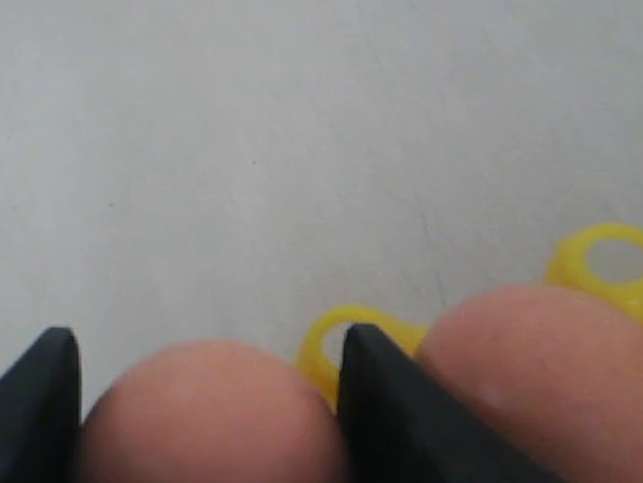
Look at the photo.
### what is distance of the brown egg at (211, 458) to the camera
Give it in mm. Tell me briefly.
Along the camera's viewing axis, the brown egg at (211, 458) is 91mm out.

